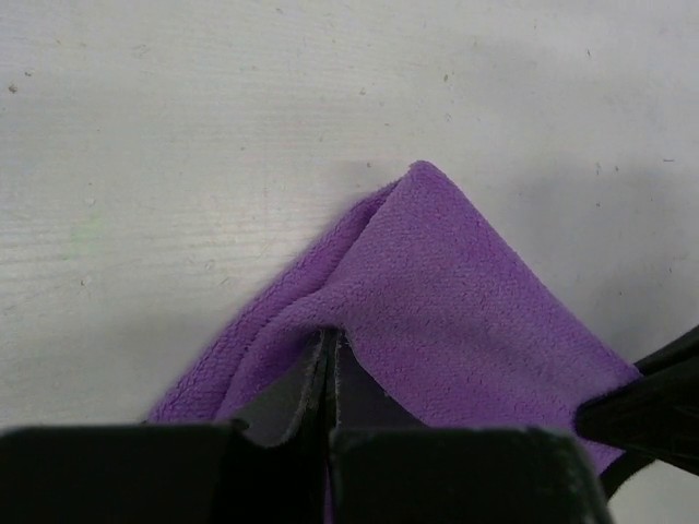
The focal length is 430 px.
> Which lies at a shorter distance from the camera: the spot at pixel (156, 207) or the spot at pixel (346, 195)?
The spot at pixel (156, 207).
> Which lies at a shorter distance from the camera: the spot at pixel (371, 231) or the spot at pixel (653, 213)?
The spot at pixel (371, 231).
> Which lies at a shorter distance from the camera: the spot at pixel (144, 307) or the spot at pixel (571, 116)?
The spot at pixel (144, 307).
